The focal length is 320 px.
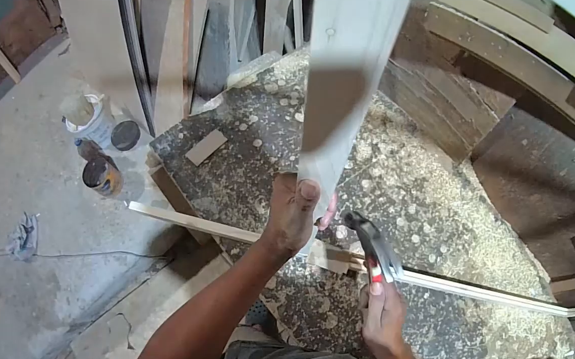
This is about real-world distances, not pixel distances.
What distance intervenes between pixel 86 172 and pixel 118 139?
0.737 feet

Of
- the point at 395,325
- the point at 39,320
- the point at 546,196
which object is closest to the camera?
the point at 395,325

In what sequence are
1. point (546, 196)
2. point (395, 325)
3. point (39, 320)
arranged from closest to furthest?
point (395, 325) → point (546, 196) → point (39, 320)

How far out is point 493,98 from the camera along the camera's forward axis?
0.748 m

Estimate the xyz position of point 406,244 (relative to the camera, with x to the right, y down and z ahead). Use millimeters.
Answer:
(261, 138, 645)

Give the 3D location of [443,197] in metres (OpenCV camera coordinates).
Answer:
(0.376, 0.034, 0.696)

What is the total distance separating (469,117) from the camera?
0.878m

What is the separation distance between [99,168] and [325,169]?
3.788 ft

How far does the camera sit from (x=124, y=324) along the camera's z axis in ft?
3.914

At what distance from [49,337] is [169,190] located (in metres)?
0.843

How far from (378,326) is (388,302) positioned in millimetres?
36

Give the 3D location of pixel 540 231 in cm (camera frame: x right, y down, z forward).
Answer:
(89.6, 14.1, 83.6)

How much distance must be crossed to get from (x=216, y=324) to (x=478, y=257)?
62.6cm

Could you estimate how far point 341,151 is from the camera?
213 millimetres

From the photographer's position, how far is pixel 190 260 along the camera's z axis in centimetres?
130.2

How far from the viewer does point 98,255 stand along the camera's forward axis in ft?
3.502

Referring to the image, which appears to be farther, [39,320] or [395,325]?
[39,320]

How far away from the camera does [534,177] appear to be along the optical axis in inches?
30.47

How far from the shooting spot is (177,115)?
0.969 metres

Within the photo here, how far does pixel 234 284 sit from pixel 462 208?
2.003ft

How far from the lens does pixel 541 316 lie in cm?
55.9

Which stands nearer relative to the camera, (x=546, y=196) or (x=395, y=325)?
(x=395, y=325)
